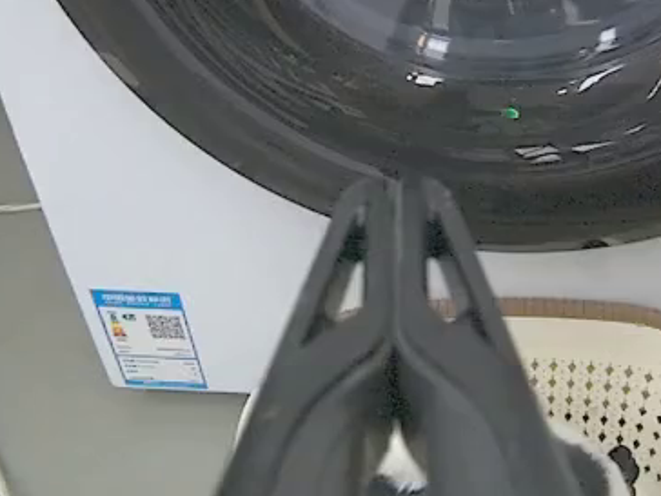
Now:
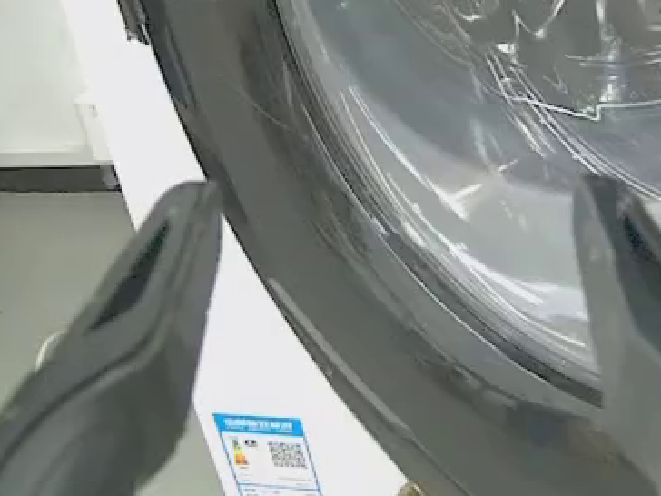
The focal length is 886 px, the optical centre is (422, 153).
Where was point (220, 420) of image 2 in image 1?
[98, 296]
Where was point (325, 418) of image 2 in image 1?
[204, 293]
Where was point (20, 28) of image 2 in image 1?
out of view
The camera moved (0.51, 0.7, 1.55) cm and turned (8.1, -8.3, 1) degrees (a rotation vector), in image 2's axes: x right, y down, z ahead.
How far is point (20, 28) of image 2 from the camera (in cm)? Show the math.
Same point in image 1: out of view, so can't triangulate
Estimated depth ~ 117.6 cm
